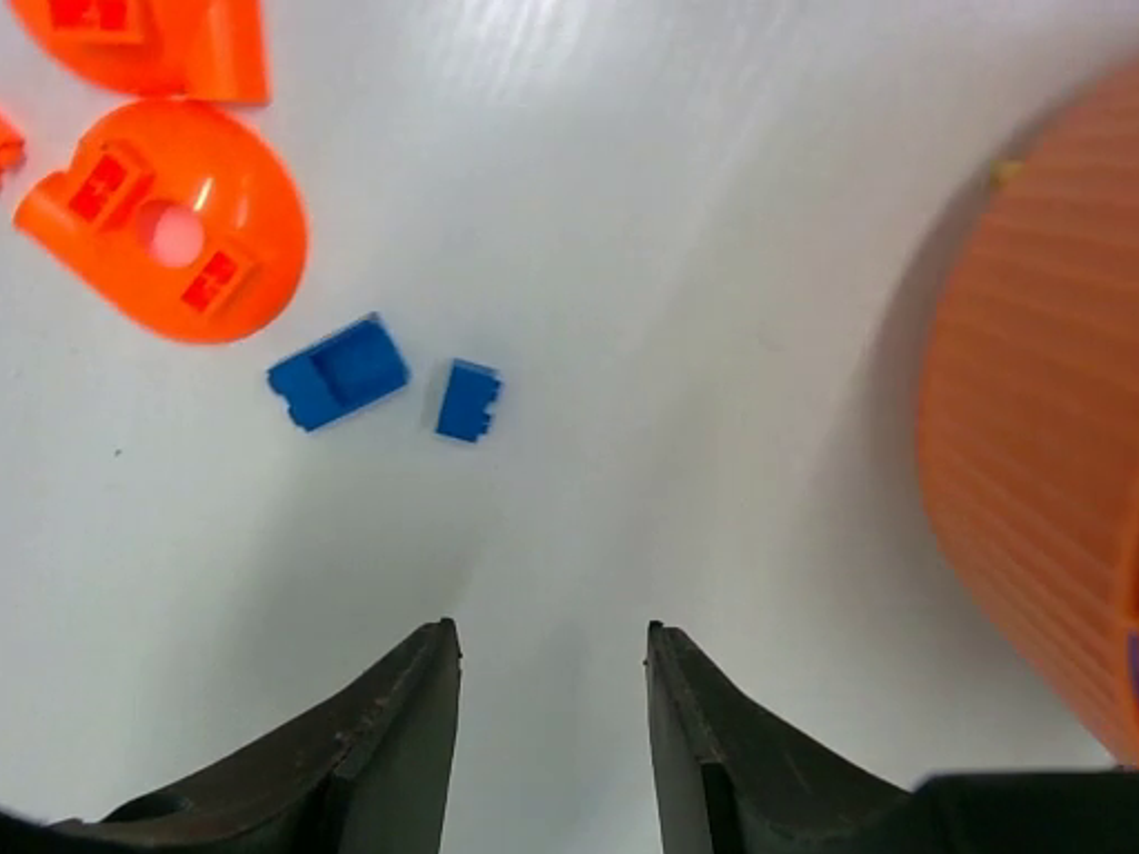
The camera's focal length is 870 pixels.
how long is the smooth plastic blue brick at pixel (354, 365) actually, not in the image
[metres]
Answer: 0.026 m.
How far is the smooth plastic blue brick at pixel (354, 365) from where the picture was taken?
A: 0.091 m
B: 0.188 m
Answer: B
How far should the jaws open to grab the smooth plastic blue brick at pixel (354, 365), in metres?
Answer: 0.016 m.
